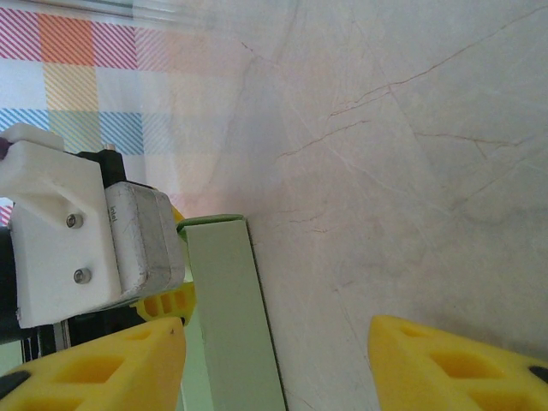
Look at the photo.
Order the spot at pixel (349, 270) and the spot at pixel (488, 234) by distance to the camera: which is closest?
The spot at pixel (488, 234) is closest.
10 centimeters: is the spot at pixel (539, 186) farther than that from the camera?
nope
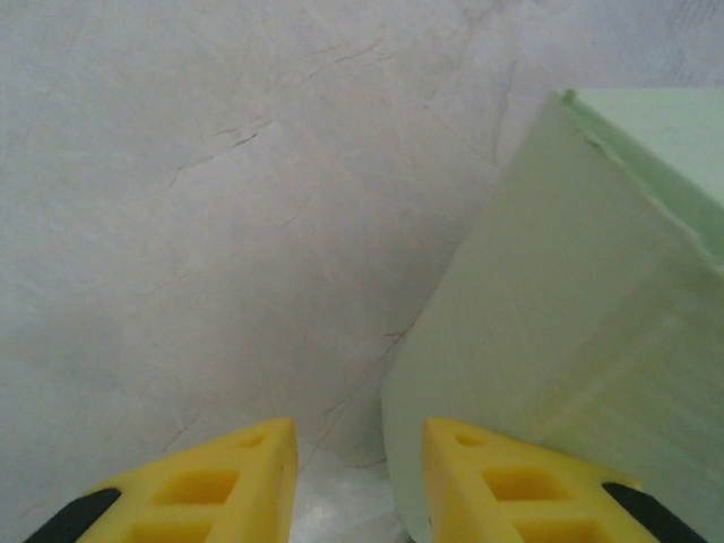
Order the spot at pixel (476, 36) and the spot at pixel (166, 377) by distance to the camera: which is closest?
The spot at pixel (166, 377) is closest.
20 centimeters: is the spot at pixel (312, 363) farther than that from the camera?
nope
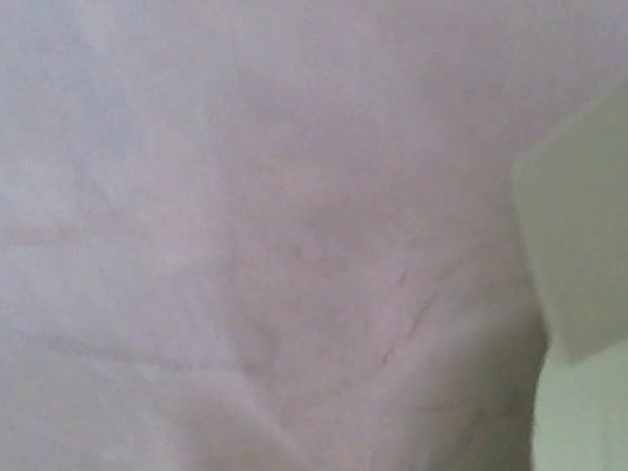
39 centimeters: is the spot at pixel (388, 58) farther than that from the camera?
nope
